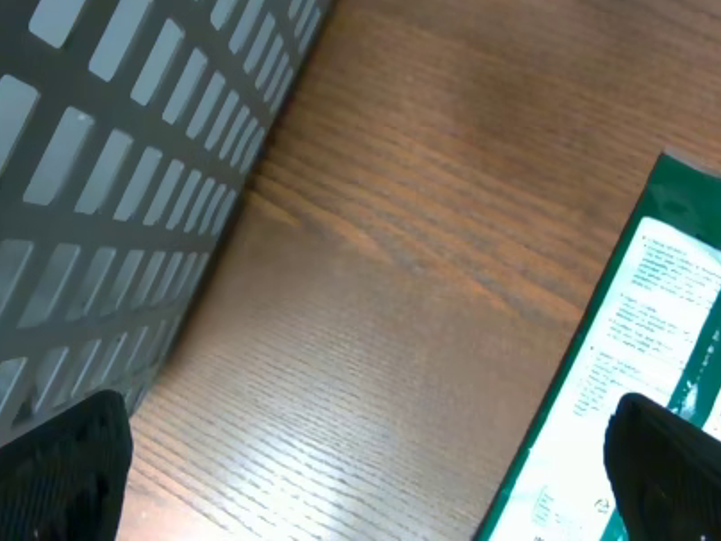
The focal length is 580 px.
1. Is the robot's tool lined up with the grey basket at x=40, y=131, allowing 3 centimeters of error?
no
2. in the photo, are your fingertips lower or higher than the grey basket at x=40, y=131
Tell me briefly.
The fingertips are lower in the photo.
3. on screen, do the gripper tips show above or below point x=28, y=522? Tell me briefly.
In the image, the gripper tips are above point x=28, y=522.
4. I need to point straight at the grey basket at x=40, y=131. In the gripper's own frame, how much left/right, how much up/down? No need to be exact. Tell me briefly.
Move 7 centimeters left and 3 centimeters up.
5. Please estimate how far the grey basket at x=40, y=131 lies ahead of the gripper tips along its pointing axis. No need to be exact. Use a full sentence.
The fingertips would draw level with the grey basket at x=40, y=131 after a forward move of 6 centimeters.
